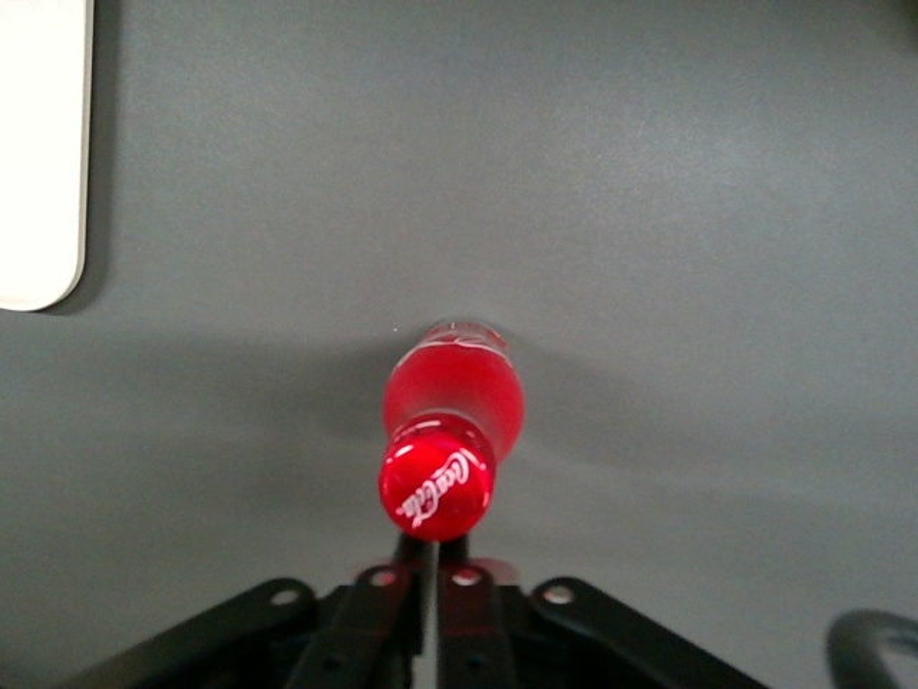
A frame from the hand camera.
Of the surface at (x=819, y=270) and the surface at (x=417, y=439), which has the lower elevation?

surface at (x=819, y=270)

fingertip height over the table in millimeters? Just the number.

162

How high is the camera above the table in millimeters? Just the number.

306

